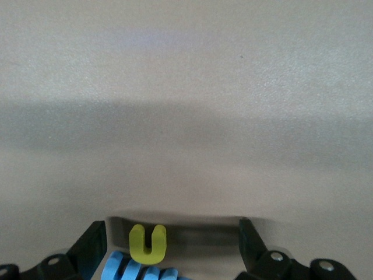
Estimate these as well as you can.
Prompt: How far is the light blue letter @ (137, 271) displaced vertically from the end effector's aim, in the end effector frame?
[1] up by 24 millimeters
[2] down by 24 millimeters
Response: 2

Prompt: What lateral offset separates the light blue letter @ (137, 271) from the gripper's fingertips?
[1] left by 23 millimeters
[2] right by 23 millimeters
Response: 1

